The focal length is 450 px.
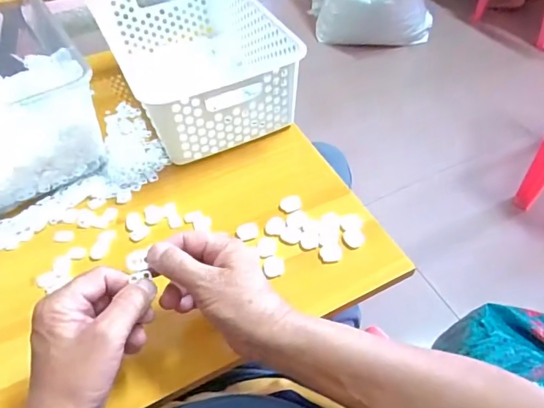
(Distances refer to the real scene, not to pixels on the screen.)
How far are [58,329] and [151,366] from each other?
11.7 cm

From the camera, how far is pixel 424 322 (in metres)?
1.067

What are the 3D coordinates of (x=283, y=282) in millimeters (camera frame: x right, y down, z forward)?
(12, 81, 467)

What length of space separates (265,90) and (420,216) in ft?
2.360

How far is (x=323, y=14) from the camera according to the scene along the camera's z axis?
1.697 meters

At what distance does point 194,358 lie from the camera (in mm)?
420

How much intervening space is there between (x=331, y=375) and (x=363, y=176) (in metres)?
0.971

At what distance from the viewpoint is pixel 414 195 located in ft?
3.776

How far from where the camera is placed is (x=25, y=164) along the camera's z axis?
51.3cm

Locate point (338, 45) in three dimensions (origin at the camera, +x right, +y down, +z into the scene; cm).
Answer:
(25.6, -61.1, 174.0)

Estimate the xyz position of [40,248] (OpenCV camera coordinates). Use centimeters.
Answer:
(-25.4, 4.9, 51.2)

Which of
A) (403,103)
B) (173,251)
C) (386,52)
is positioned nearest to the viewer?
(173,251)

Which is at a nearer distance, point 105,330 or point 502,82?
point 105,330

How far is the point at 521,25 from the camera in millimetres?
1647

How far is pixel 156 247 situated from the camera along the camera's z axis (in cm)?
37.9

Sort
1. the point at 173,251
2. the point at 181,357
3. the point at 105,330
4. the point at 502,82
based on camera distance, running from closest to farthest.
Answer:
1. the point at 105,330
2. the point at 173,251
3. the point at 181,357
4. the point at 502,82

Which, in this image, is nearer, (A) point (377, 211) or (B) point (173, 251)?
(B) point (173, 251)

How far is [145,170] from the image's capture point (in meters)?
0.577

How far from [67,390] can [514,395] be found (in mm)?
313

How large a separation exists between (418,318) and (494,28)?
4.297 ft

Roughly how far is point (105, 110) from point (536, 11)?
159.1cm

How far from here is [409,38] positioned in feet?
5.386

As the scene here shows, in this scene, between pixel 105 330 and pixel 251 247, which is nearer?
pixel 105 330
